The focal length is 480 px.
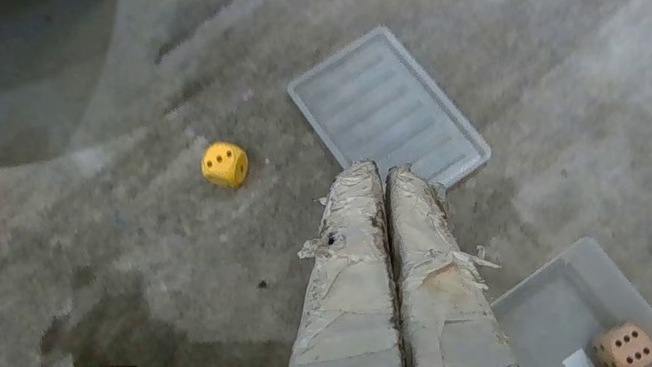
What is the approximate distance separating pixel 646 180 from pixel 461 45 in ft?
1.056

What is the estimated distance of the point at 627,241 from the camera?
0.609 metres

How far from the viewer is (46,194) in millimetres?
737

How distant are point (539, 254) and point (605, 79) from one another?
0.283 metres

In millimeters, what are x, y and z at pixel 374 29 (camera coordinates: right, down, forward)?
(75, -237, 756)

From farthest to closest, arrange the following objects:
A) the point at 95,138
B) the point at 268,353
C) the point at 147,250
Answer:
the point at 95,138
the point at 147,250
the point at 268,353

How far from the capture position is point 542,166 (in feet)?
2.153

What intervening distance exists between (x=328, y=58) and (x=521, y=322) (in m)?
0.471

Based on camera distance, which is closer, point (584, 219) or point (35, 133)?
point (584, 219)

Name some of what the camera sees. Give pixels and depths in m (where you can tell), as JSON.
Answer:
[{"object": "clear box", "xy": [534, 306]}, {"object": "tan die", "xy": [624, 347], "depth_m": 0.519}]

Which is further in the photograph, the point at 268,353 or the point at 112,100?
the point at 112,100

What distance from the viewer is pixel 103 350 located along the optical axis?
2.119ft

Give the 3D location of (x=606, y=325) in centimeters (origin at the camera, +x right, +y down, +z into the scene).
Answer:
(34.8, 17.6, 57.4)

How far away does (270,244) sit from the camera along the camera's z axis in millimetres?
667

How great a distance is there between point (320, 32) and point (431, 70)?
7.33 inches

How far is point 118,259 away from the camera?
68.7cm

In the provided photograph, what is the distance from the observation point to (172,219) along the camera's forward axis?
697 millimetres

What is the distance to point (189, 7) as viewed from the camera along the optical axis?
32.43 inches
